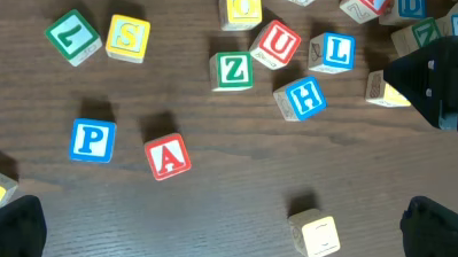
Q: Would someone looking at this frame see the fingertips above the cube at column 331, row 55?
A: nope
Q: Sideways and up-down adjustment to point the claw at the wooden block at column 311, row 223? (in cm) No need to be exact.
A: right by 8 cm, down by 17 cm
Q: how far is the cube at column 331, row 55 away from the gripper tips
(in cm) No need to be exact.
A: 26 cm
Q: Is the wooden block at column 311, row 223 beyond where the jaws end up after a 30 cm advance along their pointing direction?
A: nope
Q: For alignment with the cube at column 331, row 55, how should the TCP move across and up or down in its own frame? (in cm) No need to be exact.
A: right by 10 cm, down by 5 cm
